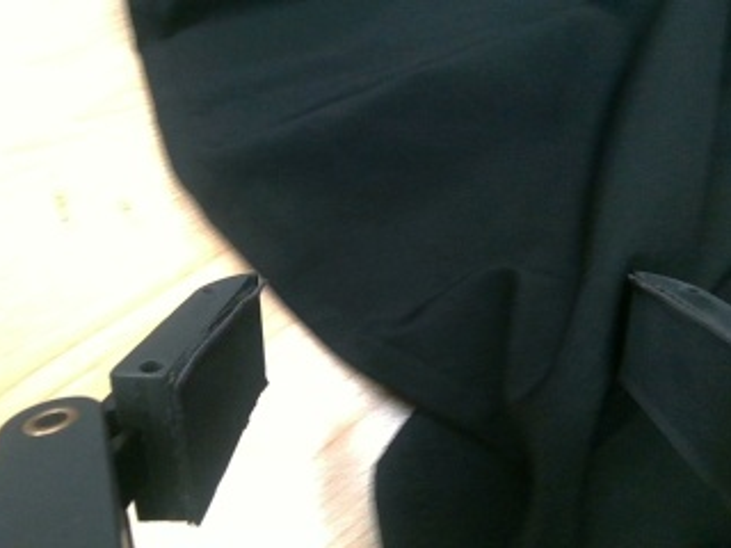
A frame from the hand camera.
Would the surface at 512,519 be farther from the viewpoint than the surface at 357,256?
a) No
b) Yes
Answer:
a
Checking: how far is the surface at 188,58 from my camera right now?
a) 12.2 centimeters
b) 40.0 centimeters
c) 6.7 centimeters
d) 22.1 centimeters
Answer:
d
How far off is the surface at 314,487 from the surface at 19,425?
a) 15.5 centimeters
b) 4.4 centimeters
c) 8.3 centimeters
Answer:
c
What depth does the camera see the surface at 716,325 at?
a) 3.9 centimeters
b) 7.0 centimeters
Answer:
b
